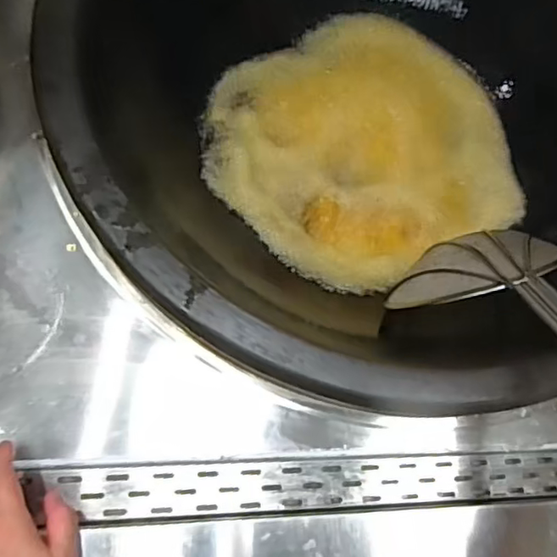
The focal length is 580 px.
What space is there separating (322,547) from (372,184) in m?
0.56

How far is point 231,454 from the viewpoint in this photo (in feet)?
1.88

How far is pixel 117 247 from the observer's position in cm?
57.9

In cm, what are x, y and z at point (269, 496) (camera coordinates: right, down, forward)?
(-0.6, 21.0, 56.0)

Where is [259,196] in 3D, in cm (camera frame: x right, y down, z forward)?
(-2.2, -11.8, 86.1)

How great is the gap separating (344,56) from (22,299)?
620mm

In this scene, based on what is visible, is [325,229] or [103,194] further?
[325,229]

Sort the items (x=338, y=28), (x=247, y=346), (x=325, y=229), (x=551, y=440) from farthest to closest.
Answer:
(x=338, y=28) > (x=325, y=229) > (x=551, y=440) > (x=247, y=346)

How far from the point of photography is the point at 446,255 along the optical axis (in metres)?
0.70

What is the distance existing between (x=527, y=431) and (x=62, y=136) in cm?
57.5

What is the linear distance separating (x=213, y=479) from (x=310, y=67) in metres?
0.66

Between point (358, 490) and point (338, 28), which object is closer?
point (358, 490)

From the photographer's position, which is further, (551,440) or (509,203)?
(509,203)

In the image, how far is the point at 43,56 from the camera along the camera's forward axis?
0.63m

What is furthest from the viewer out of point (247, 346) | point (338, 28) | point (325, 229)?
point (338, 28)

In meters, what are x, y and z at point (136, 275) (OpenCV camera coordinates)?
(-0.131, -0.002, 0.582)

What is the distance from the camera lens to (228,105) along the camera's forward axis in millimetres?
890

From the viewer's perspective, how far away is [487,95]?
959 mm

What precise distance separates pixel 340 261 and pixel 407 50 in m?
0.38

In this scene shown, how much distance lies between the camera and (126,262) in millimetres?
580

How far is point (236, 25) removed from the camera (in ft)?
2.95

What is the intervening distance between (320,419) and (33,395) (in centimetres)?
27.6

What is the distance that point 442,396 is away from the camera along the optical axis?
55.9cm
